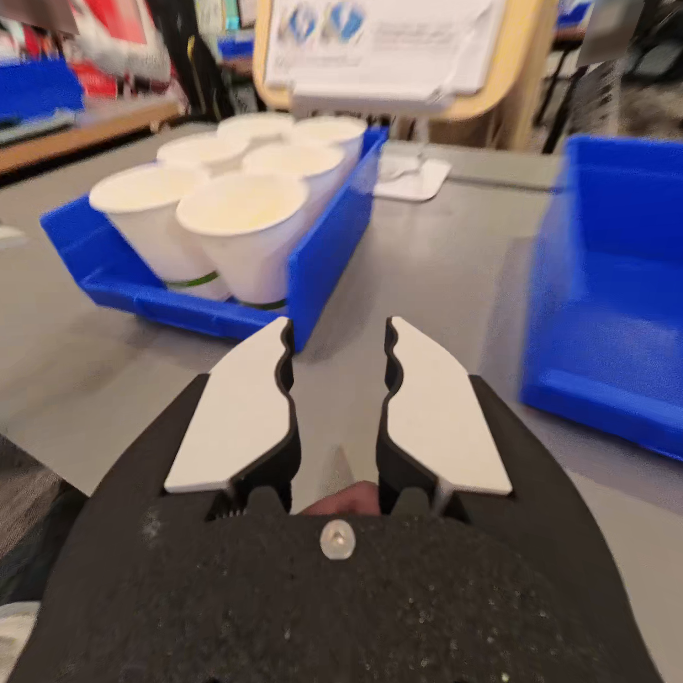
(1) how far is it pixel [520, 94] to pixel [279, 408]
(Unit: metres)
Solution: 1.754 m
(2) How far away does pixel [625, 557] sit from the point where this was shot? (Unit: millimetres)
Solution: 152 mm
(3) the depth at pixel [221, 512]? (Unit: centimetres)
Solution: 6.1 cm
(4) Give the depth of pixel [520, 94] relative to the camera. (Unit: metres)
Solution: 1.224 m
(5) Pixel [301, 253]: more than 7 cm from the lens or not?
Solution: yep
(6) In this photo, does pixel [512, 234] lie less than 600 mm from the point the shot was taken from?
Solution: yep
